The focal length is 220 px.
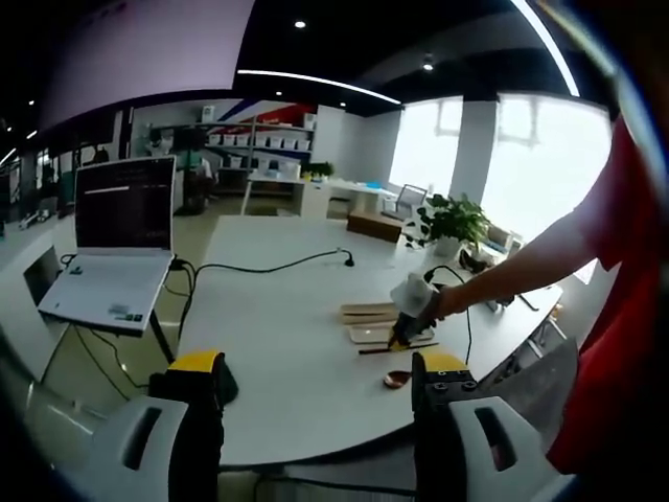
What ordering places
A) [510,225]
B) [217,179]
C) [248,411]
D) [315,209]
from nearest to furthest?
[248,411]
[510,225]
[315,209]
[217,179]

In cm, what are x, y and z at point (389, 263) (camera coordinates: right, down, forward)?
(26.2, 4.2, 91.9)

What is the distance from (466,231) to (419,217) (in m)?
0.28

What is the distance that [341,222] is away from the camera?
1.37 metres

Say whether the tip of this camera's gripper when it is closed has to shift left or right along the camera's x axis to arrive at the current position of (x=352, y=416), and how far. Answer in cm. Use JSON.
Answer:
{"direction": "right", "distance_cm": 4.5}

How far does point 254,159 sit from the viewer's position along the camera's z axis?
5.22 meters

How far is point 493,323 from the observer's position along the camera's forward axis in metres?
0.58

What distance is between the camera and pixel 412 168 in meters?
4.00

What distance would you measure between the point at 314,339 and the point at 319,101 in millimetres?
6419

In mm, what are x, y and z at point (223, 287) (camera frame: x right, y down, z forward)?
(-301, 97, 580)

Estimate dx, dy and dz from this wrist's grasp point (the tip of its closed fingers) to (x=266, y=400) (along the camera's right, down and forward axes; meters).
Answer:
(-0.104, 0.201, 0.183)

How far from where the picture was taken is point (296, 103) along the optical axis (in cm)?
502.1

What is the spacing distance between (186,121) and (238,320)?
6.44 meters

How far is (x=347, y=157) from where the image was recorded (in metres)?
5.83

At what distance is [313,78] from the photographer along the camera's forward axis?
3320 millimetres

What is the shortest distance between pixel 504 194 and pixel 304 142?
480.8 cm

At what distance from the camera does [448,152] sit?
3.07 meters

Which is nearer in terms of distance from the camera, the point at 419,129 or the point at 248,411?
the point at 248,411

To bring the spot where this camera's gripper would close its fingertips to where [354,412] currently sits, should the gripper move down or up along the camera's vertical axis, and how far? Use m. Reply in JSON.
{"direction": "down", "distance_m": 0.226}

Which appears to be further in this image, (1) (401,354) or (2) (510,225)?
(2) (510,225)

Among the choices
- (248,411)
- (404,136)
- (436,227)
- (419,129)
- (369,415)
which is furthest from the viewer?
(404,136)

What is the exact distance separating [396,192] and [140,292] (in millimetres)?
4683

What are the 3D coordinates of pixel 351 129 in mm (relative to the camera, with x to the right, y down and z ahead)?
(669, -3497, 5531)

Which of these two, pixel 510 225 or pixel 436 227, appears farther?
pixel 510 225

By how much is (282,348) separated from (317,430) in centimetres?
19.4

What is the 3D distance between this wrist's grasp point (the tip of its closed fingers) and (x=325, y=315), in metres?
0.44

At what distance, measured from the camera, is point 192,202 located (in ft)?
12.64
